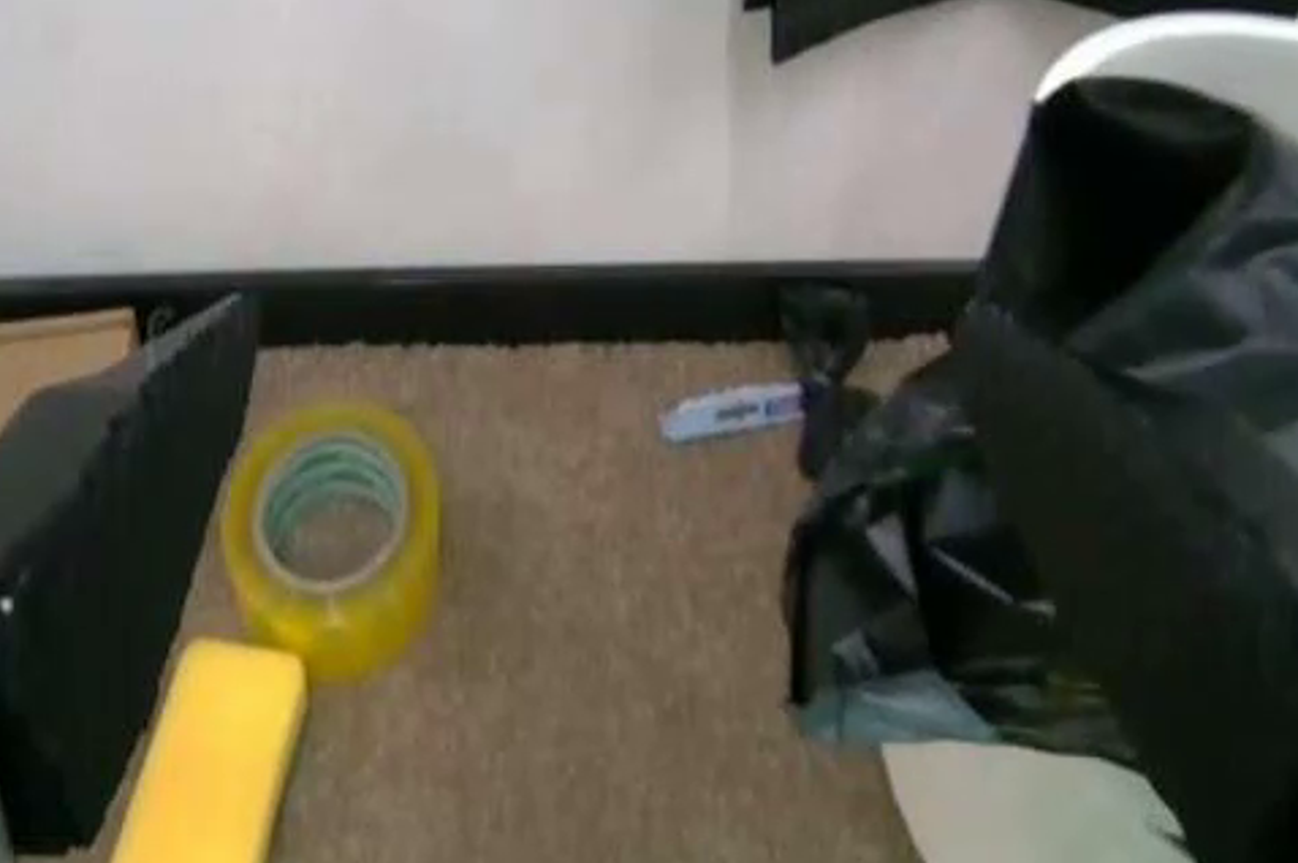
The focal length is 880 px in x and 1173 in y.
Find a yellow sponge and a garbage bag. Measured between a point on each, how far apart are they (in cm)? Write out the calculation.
Yellow sponge: pixel (199, 818), depth ≈ 41.3 cm
Garbage bag: pixel (1111, 533), depth ≈ 9.3 cm
Gap across the image ≈ 26.8 cm
Depth gap = 41.3 − 9.3 = 32.0 cm
Total distance = √(gap across the image² + depth gap²) = √(26.8² + 32.0²) = 41.7 cm
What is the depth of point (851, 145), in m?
0.565
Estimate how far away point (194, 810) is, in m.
0.415
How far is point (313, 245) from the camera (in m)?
0.579
